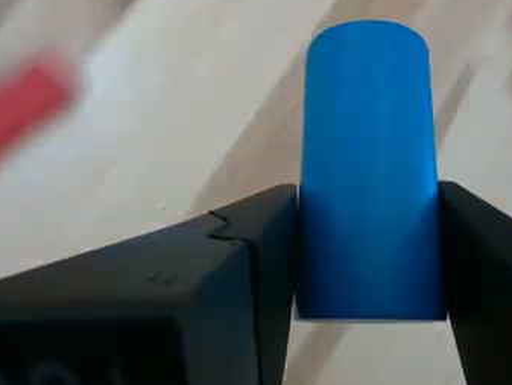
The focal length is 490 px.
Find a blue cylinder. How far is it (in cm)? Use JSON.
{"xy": [369, 230], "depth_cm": 9.1}
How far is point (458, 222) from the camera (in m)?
0.087
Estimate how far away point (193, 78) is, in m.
0.269
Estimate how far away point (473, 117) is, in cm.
31.5
